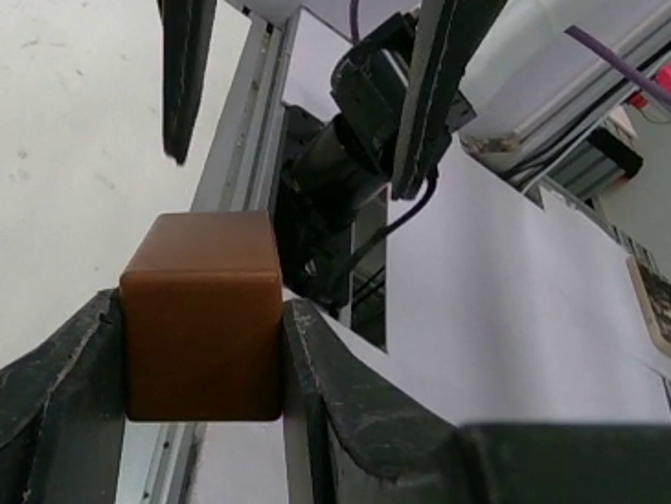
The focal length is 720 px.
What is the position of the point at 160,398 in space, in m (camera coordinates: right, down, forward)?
(-0.033, 0.028, 0.134)

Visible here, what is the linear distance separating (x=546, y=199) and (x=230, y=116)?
475mm

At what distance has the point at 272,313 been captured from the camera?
133 mm

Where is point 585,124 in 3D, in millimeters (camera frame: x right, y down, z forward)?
(265, -138, 812)

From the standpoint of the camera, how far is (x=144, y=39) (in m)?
0.55

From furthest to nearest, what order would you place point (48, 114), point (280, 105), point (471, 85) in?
point (280, 105)
point (471, 85)
point (48, 114)

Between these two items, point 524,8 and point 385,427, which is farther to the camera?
point 524,8

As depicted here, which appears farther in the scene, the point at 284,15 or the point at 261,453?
the point at 284,15

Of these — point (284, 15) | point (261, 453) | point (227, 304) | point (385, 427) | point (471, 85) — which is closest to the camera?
point (385, 427)

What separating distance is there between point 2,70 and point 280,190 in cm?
20.9

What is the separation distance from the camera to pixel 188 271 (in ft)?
0.43

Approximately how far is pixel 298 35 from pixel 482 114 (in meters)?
0.24

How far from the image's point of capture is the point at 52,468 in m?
0.08

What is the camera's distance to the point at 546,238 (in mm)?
828

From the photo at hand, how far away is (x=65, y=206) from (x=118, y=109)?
0.357 ft

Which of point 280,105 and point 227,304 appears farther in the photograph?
point 280,105

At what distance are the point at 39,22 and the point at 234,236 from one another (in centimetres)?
40.0

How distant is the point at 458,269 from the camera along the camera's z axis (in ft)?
2.17

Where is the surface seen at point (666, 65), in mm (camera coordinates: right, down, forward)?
(325, -185, 758)

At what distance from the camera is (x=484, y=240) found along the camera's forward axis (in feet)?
2.39

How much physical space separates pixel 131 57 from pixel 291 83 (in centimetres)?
17.3

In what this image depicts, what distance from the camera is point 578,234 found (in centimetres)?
90.0

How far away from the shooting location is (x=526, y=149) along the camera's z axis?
84.2 centimetres
